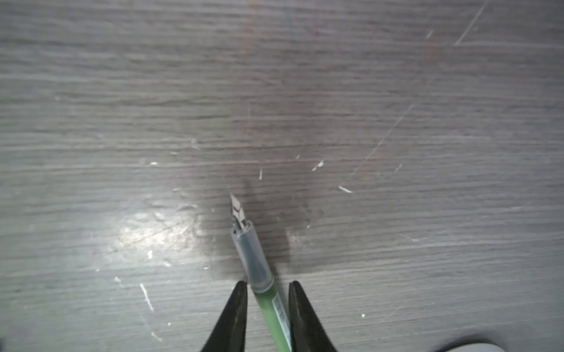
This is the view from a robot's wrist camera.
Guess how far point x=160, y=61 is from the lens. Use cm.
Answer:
roughly 6.9 cm
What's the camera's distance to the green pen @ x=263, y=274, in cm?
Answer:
roughly 9.1 cm
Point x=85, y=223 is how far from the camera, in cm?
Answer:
roughly 8.4 cm
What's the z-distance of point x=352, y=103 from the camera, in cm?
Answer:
roughly 8.1 cm
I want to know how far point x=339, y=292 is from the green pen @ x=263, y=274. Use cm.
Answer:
roughly 5.0 cm
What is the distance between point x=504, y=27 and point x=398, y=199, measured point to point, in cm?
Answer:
roughly 7.4 cm
